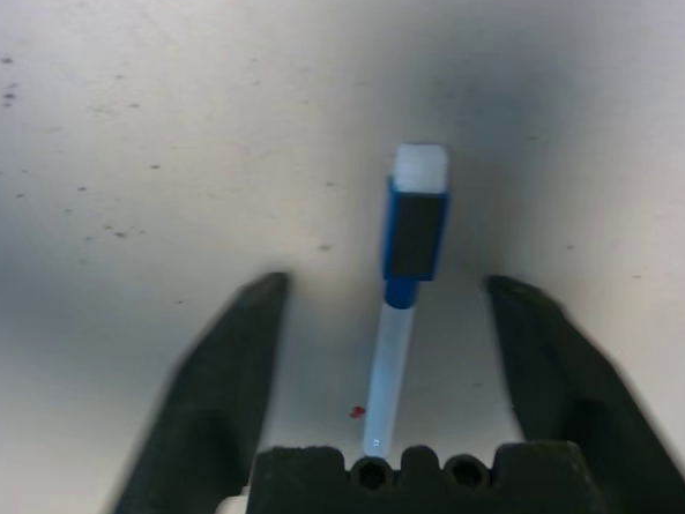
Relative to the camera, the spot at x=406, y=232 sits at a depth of 4 inches.
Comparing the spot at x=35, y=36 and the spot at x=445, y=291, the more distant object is the spot at x=445, y=291.
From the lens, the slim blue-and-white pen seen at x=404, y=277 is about 4 inches away.
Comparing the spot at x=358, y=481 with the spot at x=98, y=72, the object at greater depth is the spot at x=98, y=72.
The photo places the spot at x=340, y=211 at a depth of 4 inches.
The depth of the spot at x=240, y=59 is 4 inches.
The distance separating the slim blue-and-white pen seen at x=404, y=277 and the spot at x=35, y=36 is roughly 4 inches.
